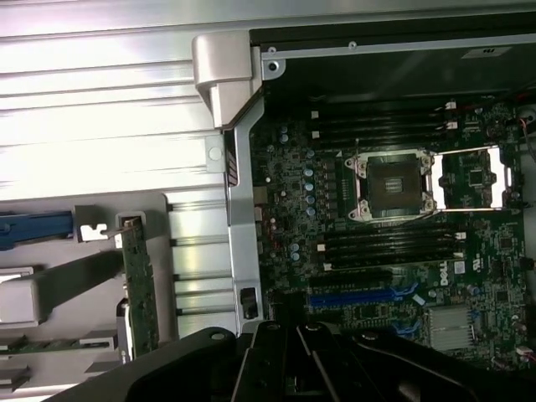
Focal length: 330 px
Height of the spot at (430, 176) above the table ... 2.2 centimetres
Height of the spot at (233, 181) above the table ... 14.8 centimetres
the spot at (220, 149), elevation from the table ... 14.9 centimetres
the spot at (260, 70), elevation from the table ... 16.2 centimetres
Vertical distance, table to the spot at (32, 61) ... 0.0 centimetres
